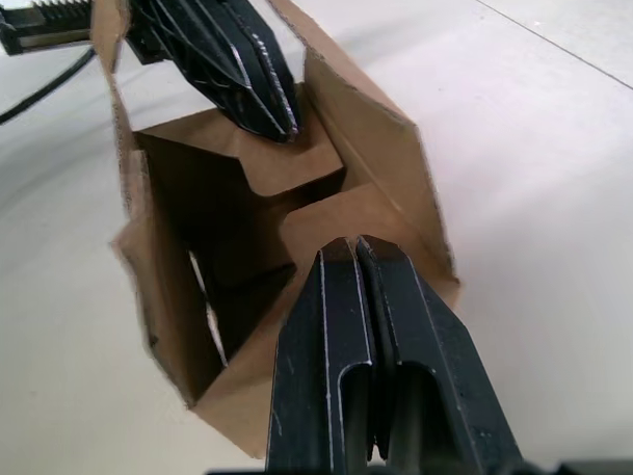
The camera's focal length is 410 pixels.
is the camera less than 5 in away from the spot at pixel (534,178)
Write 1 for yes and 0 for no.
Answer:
0
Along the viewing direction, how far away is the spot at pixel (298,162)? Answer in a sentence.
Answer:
From the viewpoint of this photo, the spot at pixel (298,162) is 5 in away.
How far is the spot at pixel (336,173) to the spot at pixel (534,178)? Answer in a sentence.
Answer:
The estimated distance from the spot at pixel (534,178) to the spot at pixel (336,173) is 4 in.
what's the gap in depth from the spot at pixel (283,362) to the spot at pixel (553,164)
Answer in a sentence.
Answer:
Compared with the spot at pixel (283,362), the spot at pixel (553,164) is farther from the lens by 5 in.
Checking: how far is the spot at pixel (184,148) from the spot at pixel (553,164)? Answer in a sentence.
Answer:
The distance from the spot at pixel (184,148) to the spot at pixel (553,164) is 7 in.
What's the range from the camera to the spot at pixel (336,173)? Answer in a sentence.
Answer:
Along the camera's viewing axis, the spot at pixel (336,173) is 5 in out.
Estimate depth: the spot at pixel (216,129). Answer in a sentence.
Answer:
The estimated depth of the spot at pixel (216,129) from the camera is 6 in.
